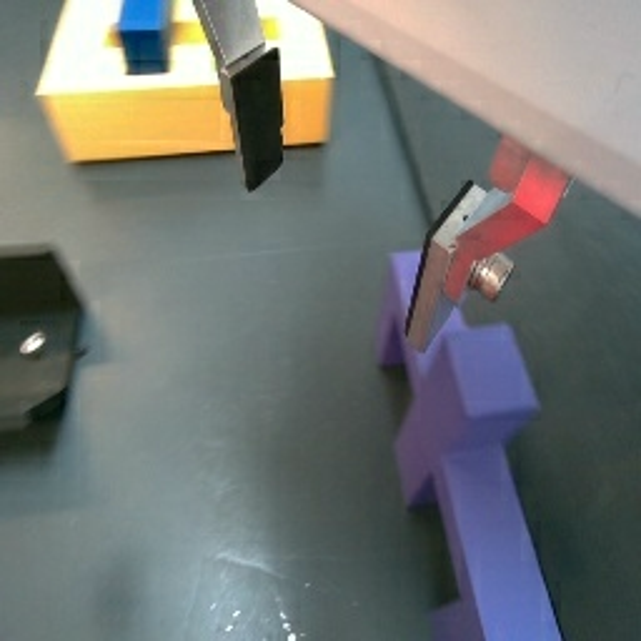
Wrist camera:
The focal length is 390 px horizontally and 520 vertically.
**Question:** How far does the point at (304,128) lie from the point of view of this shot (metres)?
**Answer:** Around 0.357 m

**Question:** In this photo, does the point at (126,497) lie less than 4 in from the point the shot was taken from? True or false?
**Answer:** False

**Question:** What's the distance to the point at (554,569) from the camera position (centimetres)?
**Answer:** Around 21.2 cm

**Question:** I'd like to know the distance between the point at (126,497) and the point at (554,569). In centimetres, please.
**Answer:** Around 24.4 cm

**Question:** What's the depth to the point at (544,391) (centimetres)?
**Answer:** Around 23.5 cm

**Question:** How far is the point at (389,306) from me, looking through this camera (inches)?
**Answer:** Around 9.5 in

